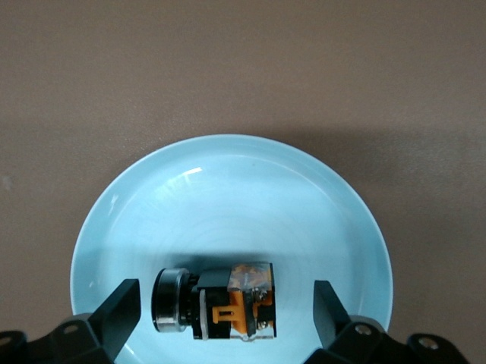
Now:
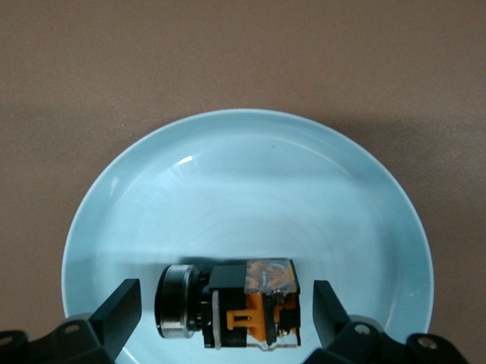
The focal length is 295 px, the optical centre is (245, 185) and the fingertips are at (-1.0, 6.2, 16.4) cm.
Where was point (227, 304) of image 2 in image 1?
[213, 301]
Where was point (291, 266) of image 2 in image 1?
[270, 269]
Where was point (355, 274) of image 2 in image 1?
[327, 274]
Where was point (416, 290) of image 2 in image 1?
[379, 288]
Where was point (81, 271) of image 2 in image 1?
[88, 271]
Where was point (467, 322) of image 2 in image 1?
[428, 317]
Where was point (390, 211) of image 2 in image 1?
[355, 220]
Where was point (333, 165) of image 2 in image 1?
[305, 180]
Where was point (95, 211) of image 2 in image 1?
[99, 222]
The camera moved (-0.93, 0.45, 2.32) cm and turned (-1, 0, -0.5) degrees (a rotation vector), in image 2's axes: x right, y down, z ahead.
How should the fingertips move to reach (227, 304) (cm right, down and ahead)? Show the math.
Same point in image 1: (213, 301)
Lens distortion: small
Corrected for the turn = (213, 301) rotated by (1, 0, 0.5) degrees = (212, 295)
Shift in x = 212 - 227 = -15 px
Pixels from centre = 212 - 245 = -33 px
Depth = (focal length · move right - pixels from centre · move ahead) / shift = (295 · (-0.93) - (-33) · 2.32) / (-15) = (-274.35 - (-76.56)) / (-15) = -197.79 / (-15) = 13.2 cm
Right of the camera = (x - centre x) · depth / focal length = (227 - 245) · 13.2 / 295 = -0.8 cm
Down from the camera = (y - centre y) · depth / focal length = (304 - 185) · 13.2 / 295 = 5.3 cm
Offset = (right, down, depth) - fingertips = (-0.8, 5.3, 13.2) - (-1.0, 6.2, 16.4) = (0.2, -0.9, -3.2) cm
Between the fingers? maybe
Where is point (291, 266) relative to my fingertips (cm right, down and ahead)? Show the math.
Same point in image 1: (270, 269)
Lens distortion: small
Corrected for the turn = (270, 269) rotated by (1, 0, 0.5) degrees = (269, 264)
Shift in x = 269 - 291 = -22 px
Pixels from centre = 269 - 245 = 24 px
Depth = (focal length · move right - pixels from centre · move ahead) / shift = (295 · (-0.93) - 24 · 2.32) / (-22) = (-274.35 - 55.68) / (-22) = -330.03 / (-22) = 15.0 cm
Right of the camera = (x - centre x) · depth / focal length = (291 - 245) · 15.0 / 295 = 2.3 cm
Down from the camera = (y - centre y) · depth / focal length = (266 - 185) · 15.0 / 295 = 4.1 cm
Offset = (right, down, depth) - fingertips = (2.3, 4.1, 15.0) - (-1.0, 6.2, 16.4) = (3.3, -2.1, -1.4) cm
Between the fingers? no
